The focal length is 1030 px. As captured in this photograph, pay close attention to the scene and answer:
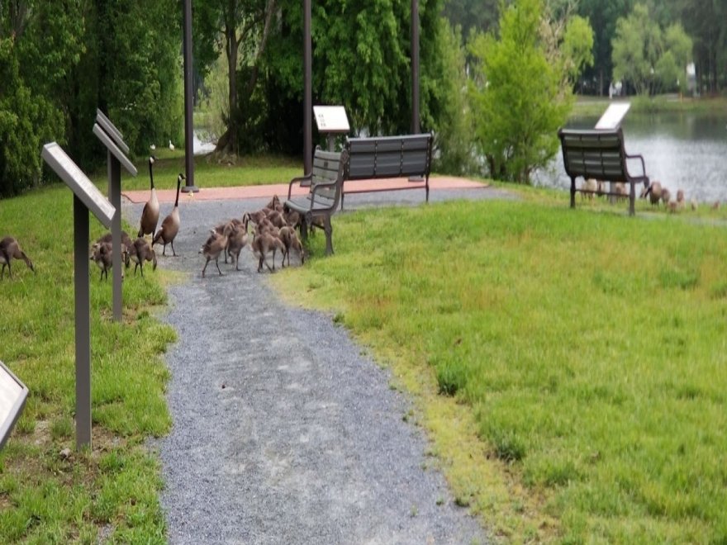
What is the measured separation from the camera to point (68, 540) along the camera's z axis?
4230 mm

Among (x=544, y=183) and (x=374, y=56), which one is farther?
(x=544, y=183)

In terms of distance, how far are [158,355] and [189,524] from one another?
2757 millimetres

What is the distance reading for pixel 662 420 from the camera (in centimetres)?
505

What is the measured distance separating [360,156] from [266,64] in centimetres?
1311

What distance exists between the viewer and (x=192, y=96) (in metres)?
18.3

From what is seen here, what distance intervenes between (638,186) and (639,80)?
48.8 metres

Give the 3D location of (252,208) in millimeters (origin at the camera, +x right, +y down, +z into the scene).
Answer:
(-1606, -925, 14914)

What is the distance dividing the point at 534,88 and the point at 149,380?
917 inches

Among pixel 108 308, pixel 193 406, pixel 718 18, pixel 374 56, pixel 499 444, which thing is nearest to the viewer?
pixel 499 444

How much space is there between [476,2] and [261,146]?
4585 cm

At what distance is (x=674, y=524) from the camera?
13.3 ft

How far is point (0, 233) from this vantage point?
44.2 feet

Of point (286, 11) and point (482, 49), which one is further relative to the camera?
point (482, 49)

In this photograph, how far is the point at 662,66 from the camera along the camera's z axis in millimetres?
66625

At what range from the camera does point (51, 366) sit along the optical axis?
265 inches

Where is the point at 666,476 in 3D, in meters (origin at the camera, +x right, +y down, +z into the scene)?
(1.29, 0.87, 4.41)

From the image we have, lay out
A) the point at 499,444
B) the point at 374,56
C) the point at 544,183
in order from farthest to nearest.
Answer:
the point at 544,183, the point at 374,56, the point at 499,444

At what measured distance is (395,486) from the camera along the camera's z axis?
185 inches

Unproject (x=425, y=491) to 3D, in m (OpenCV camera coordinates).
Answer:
(0.28, 0.98, 4.63)

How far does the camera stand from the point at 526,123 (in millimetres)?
28375

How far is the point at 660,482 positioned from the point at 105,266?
6.16 m

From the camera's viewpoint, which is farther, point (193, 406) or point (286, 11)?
point (286, 11)
